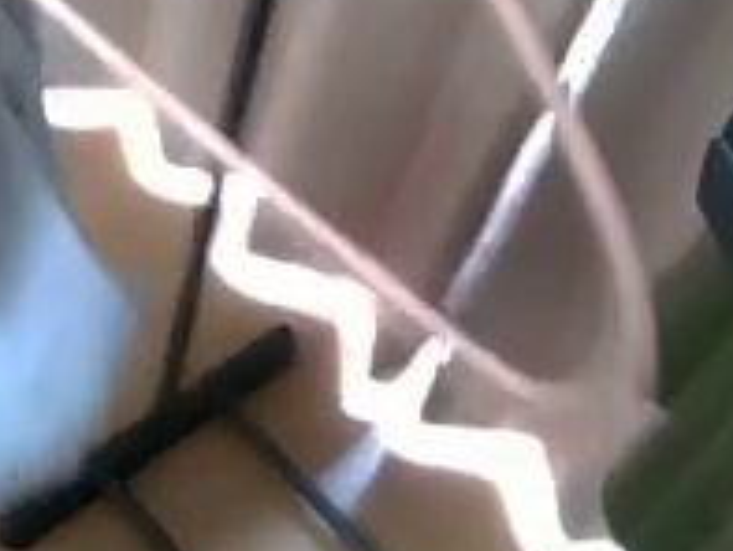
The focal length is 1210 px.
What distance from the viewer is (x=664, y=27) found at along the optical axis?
89.7 centimetres

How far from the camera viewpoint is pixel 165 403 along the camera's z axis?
47.51 inches

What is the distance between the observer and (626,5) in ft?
2.96

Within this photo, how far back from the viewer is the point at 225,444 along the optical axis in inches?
47.89

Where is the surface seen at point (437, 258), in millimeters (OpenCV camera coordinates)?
(62, -17, 1166)

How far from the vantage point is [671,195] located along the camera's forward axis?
984 mm

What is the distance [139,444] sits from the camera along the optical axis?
1.18 meters

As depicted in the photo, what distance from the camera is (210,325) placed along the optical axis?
1.26 m

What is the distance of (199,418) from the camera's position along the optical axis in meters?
1.21

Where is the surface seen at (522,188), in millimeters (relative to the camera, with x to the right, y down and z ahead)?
(128, -76, 1053)

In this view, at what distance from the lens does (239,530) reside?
1174 mm
